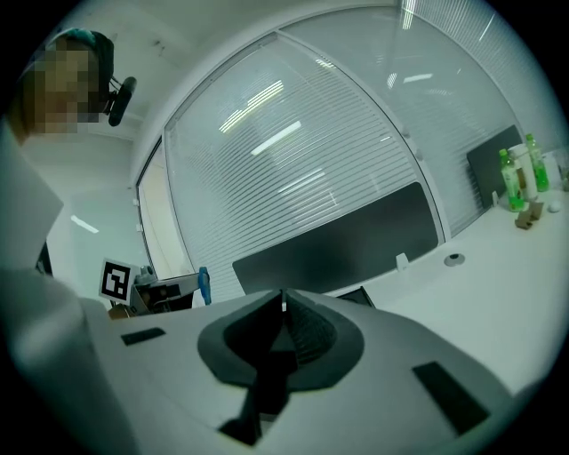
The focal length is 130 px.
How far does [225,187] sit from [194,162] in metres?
0.34

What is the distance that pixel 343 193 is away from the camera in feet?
1.44

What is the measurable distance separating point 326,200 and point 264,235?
282 millimetres

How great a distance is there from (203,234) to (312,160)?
26.20 inches

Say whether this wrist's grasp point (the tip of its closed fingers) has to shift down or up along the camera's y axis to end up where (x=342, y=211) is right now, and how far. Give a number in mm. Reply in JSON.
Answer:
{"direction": "up", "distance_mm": 99}

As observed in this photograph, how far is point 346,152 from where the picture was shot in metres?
0.42

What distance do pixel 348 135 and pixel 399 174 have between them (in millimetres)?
232

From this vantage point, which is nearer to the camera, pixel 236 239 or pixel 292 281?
pixel 292 281

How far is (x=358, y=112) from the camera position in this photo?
1.256ft

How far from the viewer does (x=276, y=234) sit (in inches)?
20.98

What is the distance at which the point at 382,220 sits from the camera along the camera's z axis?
0.37 m

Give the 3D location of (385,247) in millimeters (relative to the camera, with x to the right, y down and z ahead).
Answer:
(330, 73, 372)

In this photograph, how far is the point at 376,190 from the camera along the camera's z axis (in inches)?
15.69

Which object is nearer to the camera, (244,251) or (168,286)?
(168,286)

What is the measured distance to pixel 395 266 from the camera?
364 mm

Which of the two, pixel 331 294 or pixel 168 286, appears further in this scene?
pixel 331 294

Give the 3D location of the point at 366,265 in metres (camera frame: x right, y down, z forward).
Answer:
(0.277, 0.134, 0.396)

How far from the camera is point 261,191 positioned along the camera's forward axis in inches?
21.40

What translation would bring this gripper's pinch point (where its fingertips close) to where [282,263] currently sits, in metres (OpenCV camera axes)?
(0.001, 0.092, 0.387)

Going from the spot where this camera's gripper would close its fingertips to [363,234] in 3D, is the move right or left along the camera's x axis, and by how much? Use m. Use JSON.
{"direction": "right", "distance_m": 0.262}

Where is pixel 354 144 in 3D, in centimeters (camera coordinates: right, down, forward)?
(25.4, -29.2, 40.8)

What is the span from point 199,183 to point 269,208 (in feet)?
1.57

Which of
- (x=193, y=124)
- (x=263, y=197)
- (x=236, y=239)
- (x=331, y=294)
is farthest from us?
(x=193, y=124)

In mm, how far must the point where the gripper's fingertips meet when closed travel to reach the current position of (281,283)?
435

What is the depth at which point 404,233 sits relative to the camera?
0.35 m

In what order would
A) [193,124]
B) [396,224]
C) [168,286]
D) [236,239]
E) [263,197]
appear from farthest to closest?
[193,124] > [236,239] > [263,197] > [396,224] > [168,286]

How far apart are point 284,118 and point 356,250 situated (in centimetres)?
59.7
